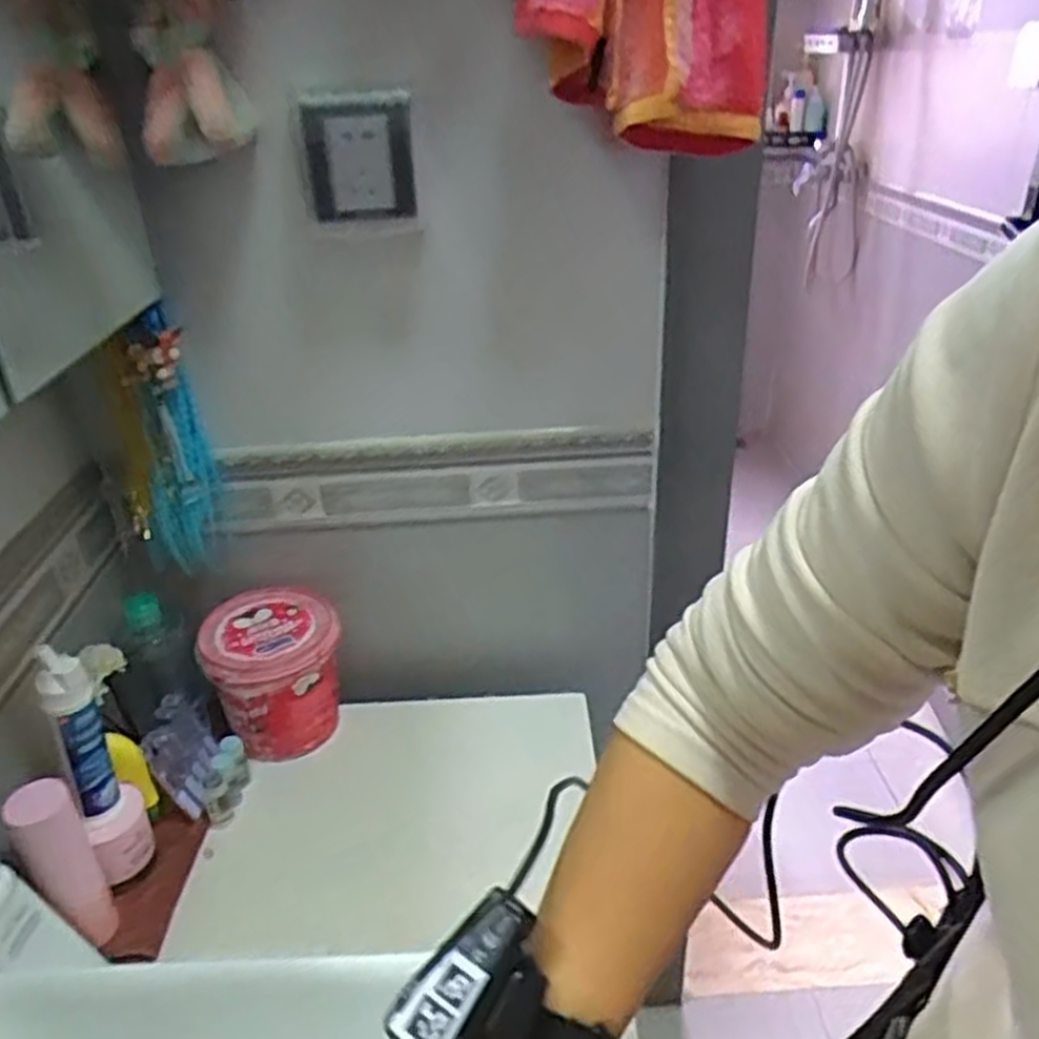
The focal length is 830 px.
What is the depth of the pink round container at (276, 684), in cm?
84.7
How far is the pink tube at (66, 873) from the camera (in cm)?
62.6
